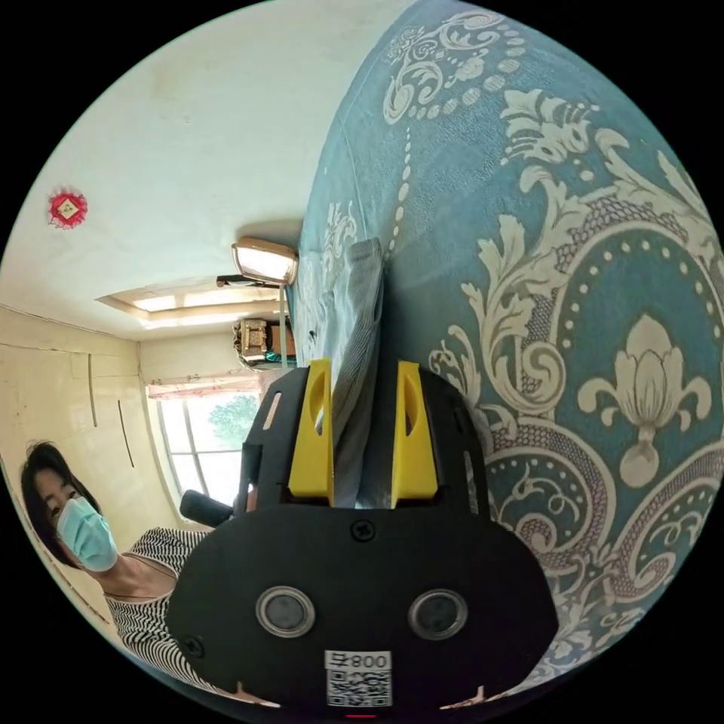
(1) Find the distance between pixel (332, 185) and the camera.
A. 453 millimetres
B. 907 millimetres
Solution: A
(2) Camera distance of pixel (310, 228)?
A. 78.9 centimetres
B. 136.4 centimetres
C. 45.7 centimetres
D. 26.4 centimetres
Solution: A
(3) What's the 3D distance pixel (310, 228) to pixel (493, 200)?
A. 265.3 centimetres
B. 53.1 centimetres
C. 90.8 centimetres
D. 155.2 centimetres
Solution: C
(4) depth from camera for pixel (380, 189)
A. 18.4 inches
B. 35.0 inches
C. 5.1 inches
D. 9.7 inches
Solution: D
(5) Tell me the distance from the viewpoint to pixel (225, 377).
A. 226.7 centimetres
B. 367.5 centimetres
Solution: B
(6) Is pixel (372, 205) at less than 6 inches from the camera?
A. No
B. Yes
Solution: A
